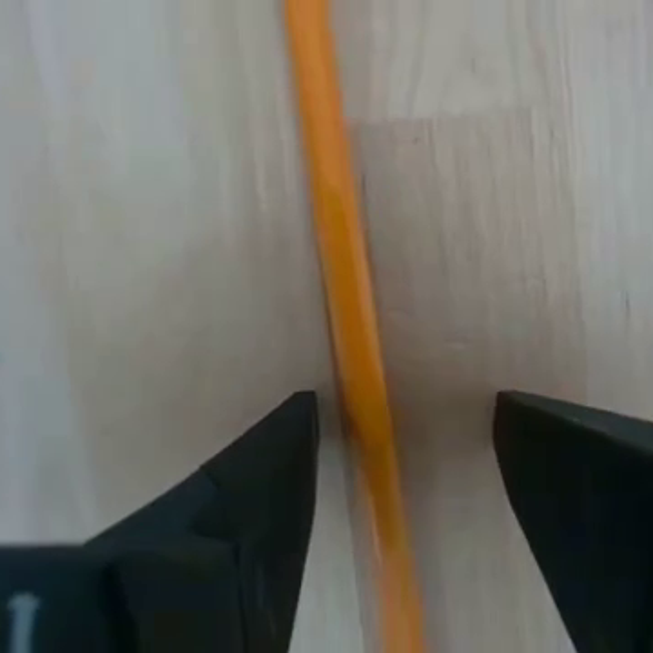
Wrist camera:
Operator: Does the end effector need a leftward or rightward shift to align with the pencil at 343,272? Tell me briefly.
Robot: Relative to the end effector, the pencil at 343,272 falls on the left.
